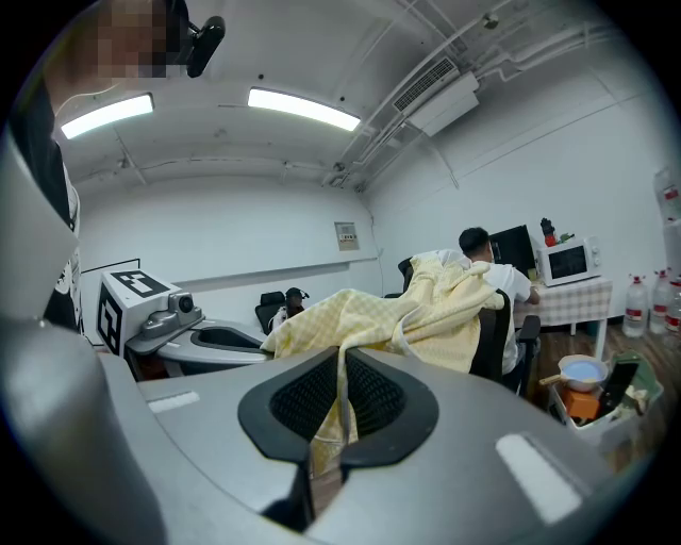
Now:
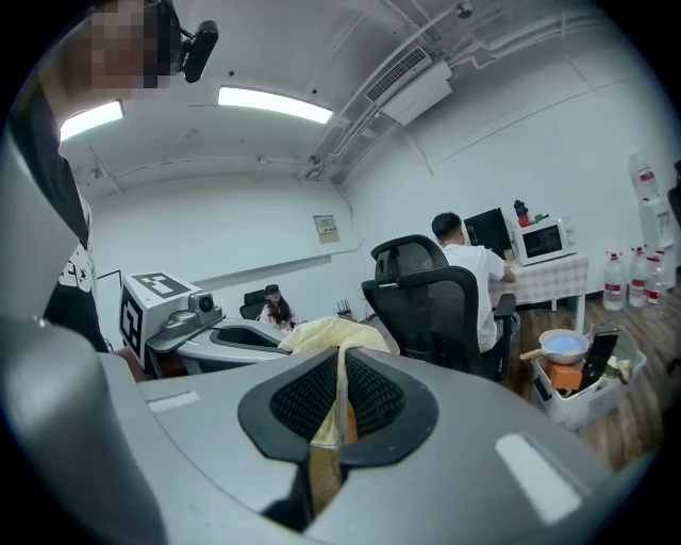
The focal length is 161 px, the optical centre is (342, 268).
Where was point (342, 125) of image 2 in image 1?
[368, 133]
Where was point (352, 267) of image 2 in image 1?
[370, 276]
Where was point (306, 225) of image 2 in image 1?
[327, 231]
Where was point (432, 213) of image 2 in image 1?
[460, 228]
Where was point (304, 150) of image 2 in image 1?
[330, 157]
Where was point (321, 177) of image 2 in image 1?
[345, 184]
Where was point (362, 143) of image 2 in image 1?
[387, 152]
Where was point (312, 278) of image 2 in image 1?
[328, 284]
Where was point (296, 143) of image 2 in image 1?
[322, 149]
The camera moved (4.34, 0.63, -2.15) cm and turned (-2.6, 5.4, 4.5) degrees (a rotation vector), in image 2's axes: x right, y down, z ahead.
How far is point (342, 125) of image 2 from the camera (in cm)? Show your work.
In image 1: (368, 133)
Lens distortion: too large to triangulate
Depth ≈ 196.4 cm
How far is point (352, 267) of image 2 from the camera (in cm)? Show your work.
In image 1: (370, 276)
Lens distortion: small
Corrected for the turn = (370, 276) rotated by (2.6, -5.4, -4.5) degrees = (355, 267)
Disparity in x = 355 - 352 = 3 px, too small to triangulate
Depth ≈ 318.7 cm
